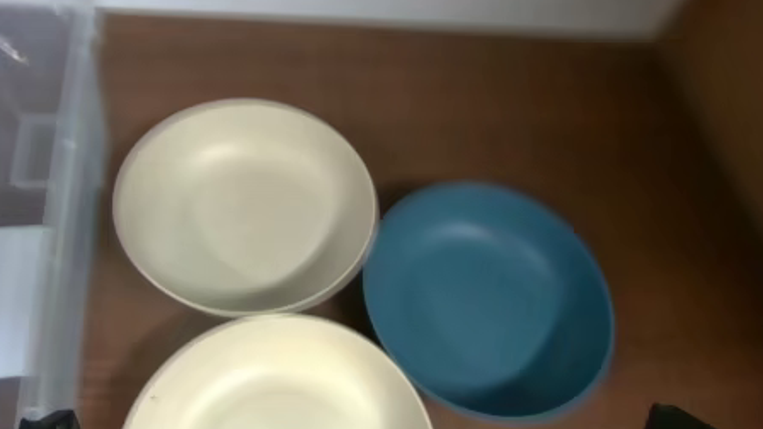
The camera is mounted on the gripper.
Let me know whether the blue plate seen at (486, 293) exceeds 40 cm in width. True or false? false
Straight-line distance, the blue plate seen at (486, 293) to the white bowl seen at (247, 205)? 22.0 cm
